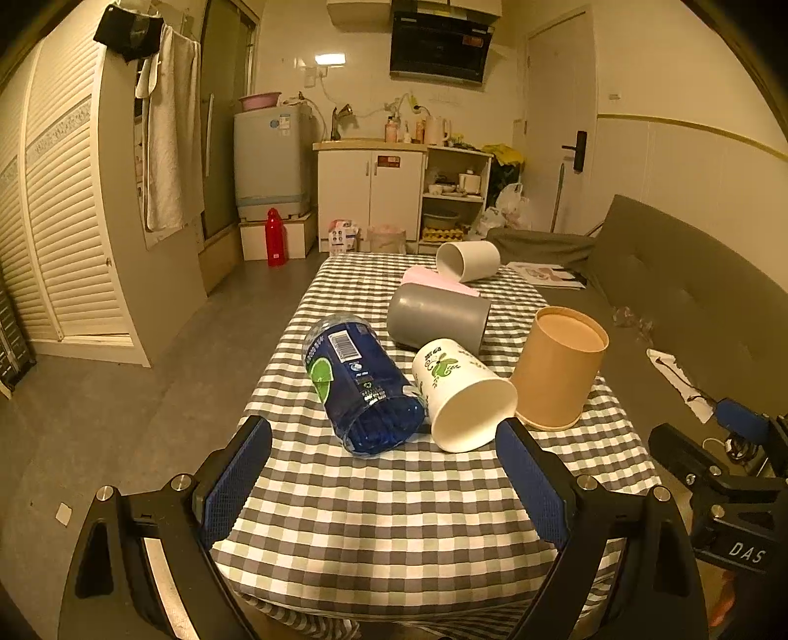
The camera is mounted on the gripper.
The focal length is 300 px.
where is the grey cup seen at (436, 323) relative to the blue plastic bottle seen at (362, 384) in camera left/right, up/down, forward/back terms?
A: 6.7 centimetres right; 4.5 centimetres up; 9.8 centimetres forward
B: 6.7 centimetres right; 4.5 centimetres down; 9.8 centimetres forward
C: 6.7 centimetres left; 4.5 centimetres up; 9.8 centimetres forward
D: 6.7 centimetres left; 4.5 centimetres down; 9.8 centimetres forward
A
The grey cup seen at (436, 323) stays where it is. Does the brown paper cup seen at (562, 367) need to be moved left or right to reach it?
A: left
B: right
A
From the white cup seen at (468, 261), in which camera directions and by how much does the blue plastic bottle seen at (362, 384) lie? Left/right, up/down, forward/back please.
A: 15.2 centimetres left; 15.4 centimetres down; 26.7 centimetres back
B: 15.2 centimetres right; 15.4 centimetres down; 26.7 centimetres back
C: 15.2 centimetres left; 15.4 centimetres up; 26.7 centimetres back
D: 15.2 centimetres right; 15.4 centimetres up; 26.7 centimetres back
A
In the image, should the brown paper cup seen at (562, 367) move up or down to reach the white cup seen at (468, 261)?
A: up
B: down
A
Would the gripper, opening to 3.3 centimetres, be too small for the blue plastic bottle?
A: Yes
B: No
A
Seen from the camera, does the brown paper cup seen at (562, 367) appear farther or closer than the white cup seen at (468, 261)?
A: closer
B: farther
A
